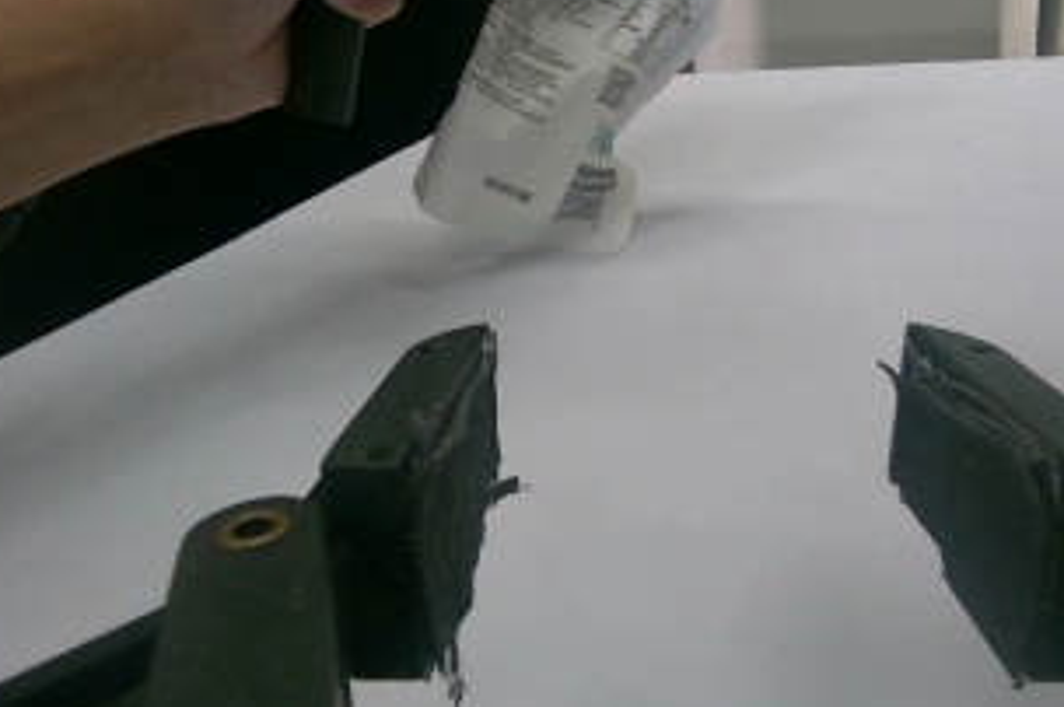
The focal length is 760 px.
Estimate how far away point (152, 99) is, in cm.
25.0
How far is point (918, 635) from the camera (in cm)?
15.2
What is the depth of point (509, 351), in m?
0.27
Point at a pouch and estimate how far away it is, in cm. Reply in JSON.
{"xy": [575, 75], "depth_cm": 29.0}
